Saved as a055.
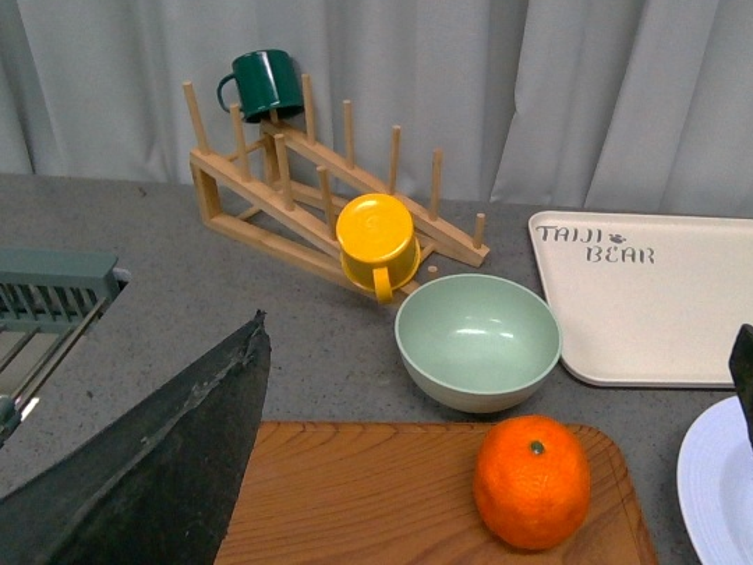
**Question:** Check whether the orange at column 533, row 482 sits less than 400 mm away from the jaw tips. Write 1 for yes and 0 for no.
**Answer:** 1

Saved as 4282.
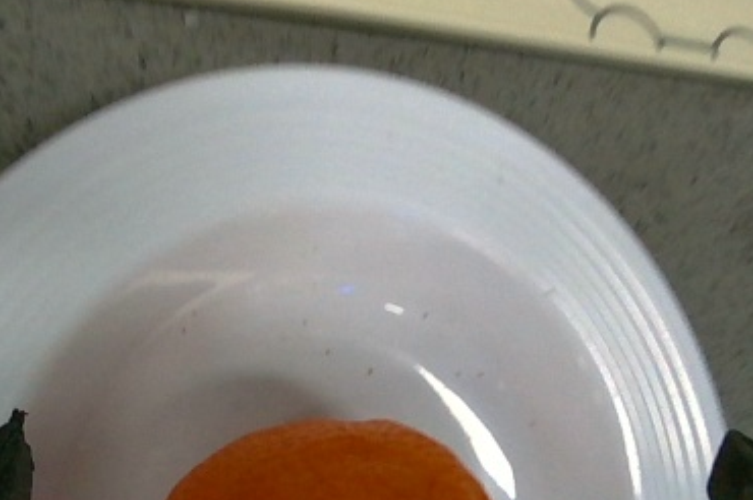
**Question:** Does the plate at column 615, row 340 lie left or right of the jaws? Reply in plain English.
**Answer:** The side of the gripper that the plate at column 615, row 340 is on is the right.

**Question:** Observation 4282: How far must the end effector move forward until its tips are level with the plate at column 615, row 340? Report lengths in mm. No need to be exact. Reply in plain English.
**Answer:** Depth-wise, along the approach, the plate at column 615, row 340 lies in front of the fingers by 96 mm.

